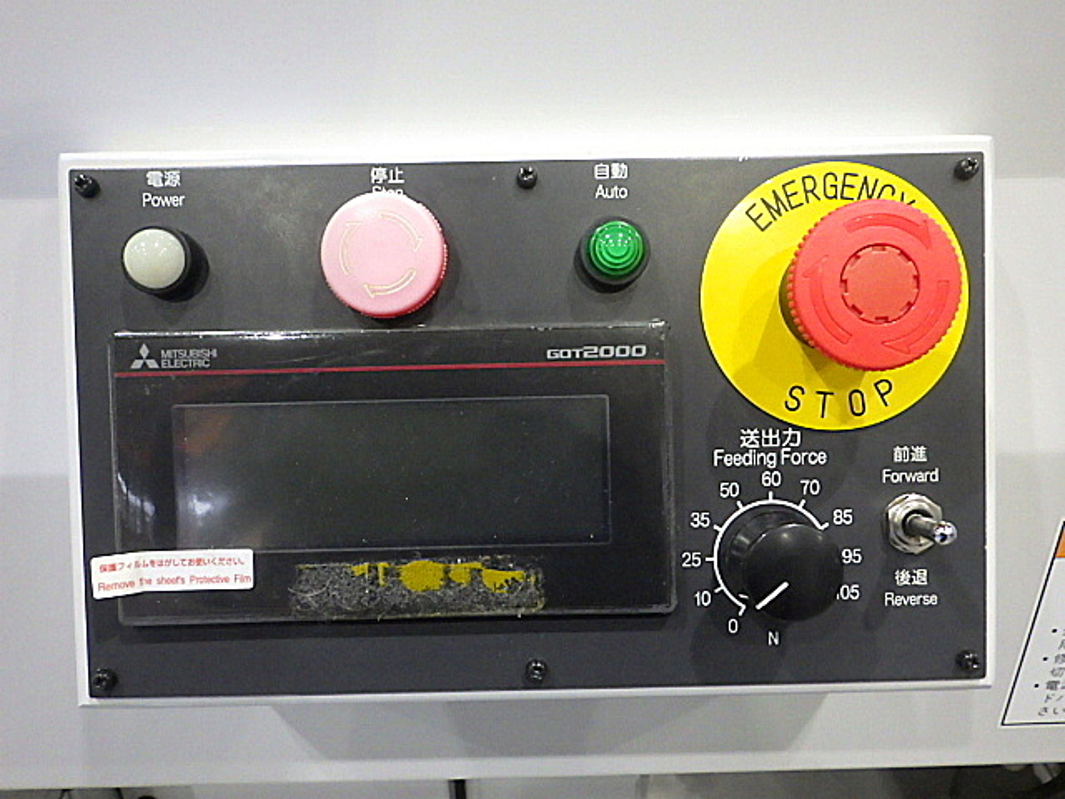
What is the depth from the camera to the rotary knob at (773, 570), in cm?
22.0
